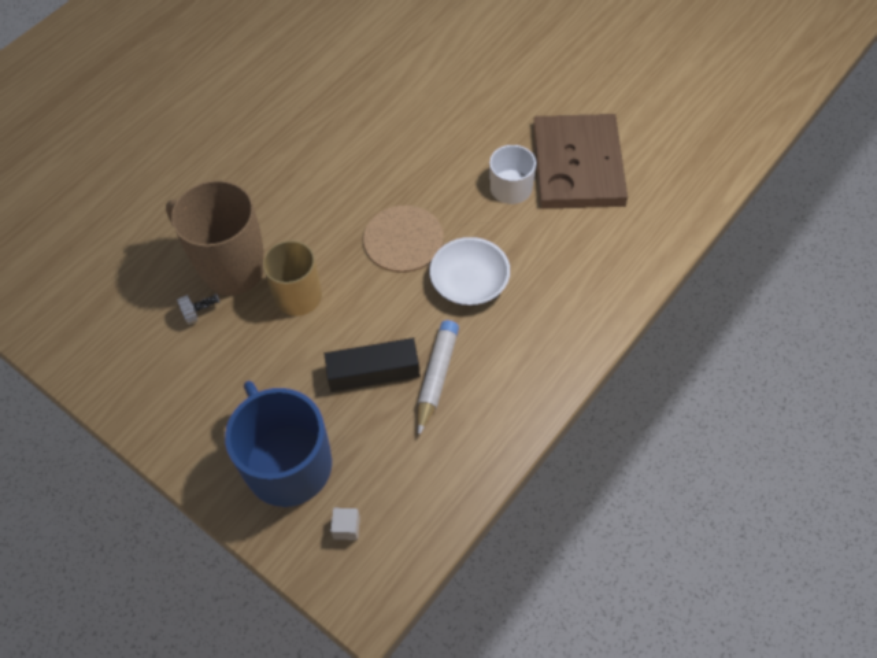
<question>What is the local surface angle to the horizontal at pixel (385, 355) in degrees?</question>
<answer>About 0 deg</answer>
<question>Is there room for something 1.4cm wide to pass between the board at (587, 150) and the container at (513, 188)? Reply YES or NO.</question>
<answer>NO</answer>
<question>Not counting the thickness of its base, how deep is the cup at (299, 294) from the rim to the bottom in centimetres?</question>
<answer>About 6.1cm</answer>
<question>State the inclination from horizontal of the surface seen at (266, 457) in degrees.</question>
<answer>About 0 deg</answer>
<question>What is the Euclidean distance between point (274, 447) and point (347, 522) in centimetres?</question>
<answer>About 11.1cm</answer>
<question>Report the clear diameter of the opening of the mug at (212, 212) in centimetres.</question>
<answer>About 7.6cm</answer>
